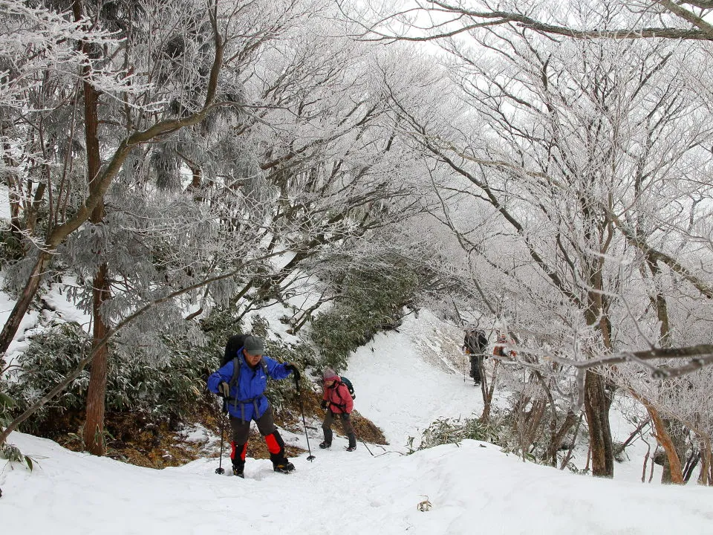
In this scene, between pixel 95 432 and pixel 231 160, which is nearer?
pixel 95 432

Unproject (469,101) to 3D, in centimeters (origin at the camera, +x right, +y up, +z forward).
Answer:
(167, 245, 683)

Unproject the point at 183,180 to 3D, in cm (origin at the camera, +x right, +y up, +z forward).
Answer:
(-316, 159, 859)

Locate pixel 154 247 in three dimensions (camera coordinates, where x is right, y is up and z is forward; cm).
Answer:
(-232, 23, 539)

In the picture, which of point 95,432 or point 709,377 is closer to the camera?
point 95,432

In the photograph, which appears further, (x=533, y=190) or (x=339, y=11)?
(x=339, y=11)

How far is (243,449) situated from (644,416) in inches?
318

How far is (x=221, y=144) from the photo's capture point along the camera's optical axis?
20.1 feet

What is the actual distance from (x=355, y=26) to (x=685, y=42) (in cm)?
477

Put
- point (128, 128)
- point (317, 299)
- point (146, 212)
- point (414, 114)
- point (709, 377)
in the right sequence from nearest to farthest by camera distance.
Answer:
point (128, 128)
point (146, 212)
point (709, 377)
point (414, 114)
point (317, 299)

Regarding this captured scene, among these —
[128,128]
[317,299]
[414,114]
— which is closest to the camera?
[128,128]

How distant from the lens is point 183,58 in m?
5.02

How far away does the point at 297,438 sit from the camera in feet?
25.6

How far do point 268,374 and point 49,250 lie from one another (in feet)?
8.54

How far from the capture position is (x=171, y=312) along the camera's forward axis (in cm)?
470

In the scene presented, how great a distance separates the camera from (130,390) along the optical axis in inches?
242

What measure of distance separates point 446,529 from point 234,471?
2.69m

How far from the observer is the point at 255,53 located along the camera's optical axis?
25.7 feet

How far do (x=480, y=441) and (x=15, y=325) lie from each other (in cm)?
488

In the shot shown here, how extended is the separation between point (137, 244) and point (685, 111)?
6.62 metres

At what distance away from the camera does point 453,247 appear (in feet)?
35.1

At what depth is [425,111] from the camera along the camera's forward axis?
9.26 metres

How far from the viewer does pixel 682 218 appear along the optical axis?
4976 millimetres
